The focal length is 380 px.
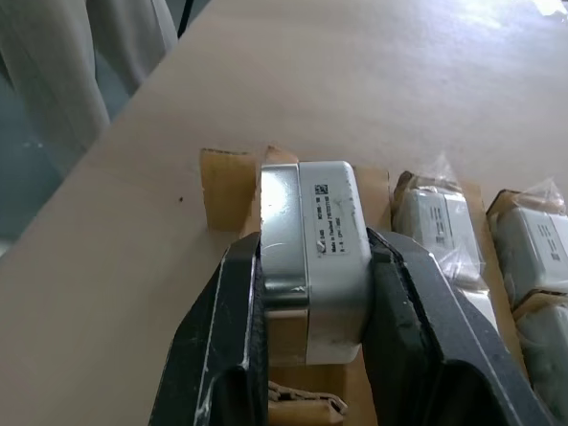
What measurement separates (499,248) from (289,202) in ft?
0.355

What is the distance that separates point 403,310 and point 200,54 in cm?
28.2

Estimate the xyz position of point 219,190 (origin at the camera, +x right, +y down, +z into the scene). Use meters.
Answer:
(-0.027, -0.010, 0.157)

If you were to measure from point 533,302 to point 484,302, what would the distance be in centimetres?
1.9

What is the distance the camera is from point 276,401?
0.094 metres

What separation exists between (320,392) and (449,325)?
0.167 ft

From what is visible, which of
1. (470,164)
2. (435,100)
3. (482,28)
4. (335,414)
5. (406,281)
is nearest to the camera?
(406,281)

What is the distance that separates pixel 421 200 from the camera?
150 mm

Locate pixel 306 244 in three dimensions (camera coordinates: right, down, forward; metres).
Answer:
(0.005, 0.007, 0.083)

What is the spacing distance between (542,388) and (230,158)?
0.434 ft

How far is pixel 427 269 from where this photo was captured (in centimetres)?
7.1

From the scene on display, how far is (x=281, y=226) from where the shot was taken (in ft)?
0.289

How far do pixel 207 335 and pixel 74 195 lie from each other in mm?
161

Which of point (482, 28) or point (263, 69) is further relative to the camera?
point (482, 28)

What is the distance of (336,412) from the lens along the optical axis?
0.093 metres

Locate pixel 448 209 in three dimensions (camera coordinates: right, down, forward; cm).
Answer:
(6.5, -0.2, 15.0)

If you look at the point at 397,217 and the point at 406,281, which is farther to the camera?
the point at 397,217

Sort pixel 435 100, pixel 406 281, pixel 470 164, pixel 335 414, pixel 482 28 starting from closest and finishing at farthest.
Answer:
1. pixel 406 281
2. pixel 335 414
3. pixel 470 164
4. pixel 435 100
5. pixel 482 28

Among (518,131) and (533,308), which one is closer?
(533,308)

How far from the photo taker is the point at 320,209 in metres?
0.091

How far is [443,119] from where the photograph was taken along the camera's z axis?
0.838 ft

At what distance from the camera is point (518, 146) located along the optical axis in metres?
0.236

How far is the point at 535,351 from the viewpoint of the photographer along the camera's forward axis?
12.5 cm
